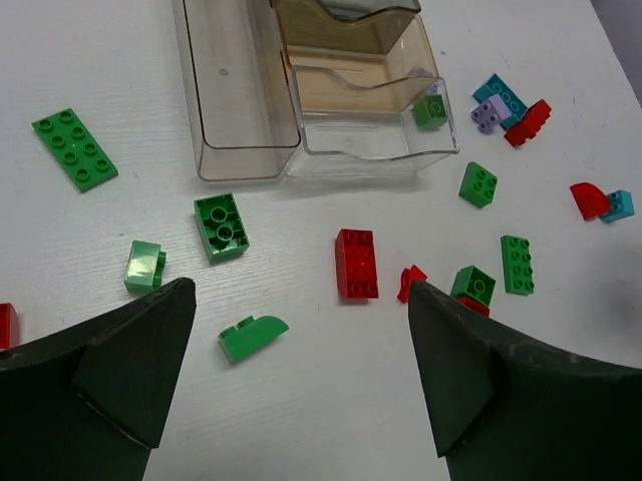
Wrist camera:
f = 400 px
**Question:** Would pulling the green plate at x=74, y=149 to the left bring it closer to the centre of the photo?
a. no
b. yes
**Answer:** a

**Question:** If the aim is to nudge the red brick at x=356, y=265 so it ends up nearer the green curved brick at x=252, y=336, should the gripper contact the red brick at x=356, y=265 on its left or right side from the camera's perspective?
a. left
b. right
**Answer:** b

**Question:** If the red brick at x=356, y=265 were nudged slightly to the right from the camera's view, would the red brick at x=356, y=265 and the green curved brick at x=252, y=336 end up closer together or further apart?
a. further apart
b. closer together
**Answer:** a

**Question:** Does moving the green plate at x=74, y=149 to the image centre require decreasing its x-coordinate?
a. yes
b. no
**Answer:** b

